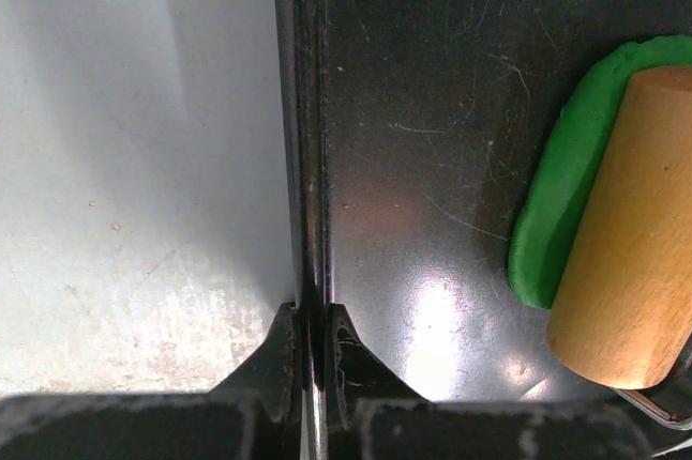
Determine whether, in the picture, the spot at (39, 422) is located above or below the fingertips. below
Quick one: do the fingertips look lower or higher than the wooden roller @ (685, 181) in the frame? lower
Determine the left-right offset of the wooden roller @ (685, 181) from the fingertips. 4.0 inches to the right
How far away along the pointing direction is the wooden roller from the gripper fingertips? 0.5 inches
